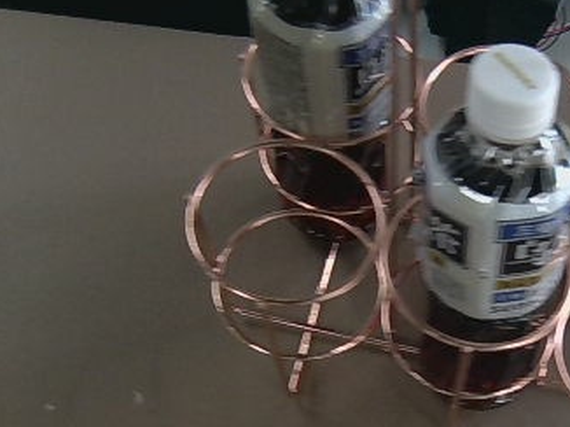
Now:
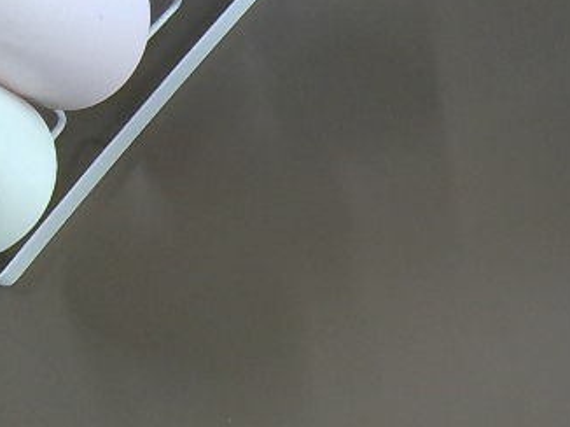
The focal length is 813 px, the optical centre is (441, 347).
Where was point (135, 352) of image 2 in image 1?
out of view
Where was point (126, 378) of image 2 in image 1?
out of view
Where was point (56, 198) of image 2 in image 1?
out of view
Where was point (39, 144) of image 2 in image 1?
out of view
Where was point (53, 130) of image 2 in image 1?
out of view
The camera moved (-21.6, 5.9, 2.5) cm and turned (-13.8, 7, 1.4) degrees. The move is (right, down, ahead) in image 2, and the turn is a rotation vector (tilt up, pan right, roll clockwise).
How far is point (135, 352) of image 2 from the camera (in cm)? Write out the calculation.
In image 1: out of view, so can't triangulate
Depth by eye ≈ 40.2 cm
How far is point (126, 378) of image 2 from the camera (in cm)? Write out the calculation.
In image 1: out of view, so can't triangulate
Depth by eye ≈ 40.0 cm
